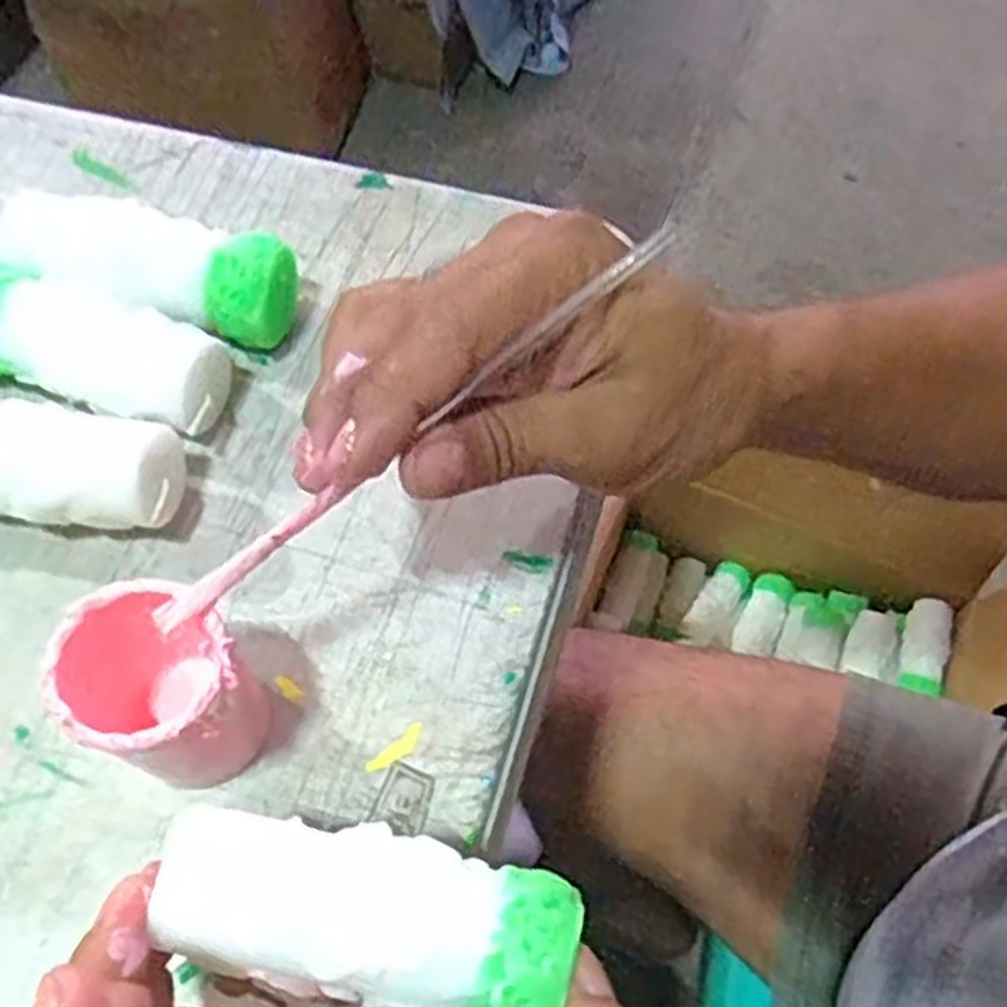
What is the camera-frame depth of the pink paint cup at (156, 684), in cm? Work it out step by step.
Opposite edges: (43, 693), (270, 694)
Real span across the view ≈ 7.0 cm
Span in the image = √((270 − 43)² + (694 − 693)²) = 227 px
Focal length ≈ 960 px
Distance from the camera = focal length × real span ÷ span in the image = 960 × 7.0 ÷ 227 = 29.6 cm
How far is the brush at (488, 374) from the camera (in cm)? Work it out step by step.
Opposite edges: (160, 627), (674, 237)
Real span across the view ≈ 17.6 cm
Span in the image = √((674 − 160)² + (627 − 237)²) = 645 px
Distance from the camera = focal length × real span ÷ span in the image = 960 × 17.6 ÷ 645 = 26.2 cm
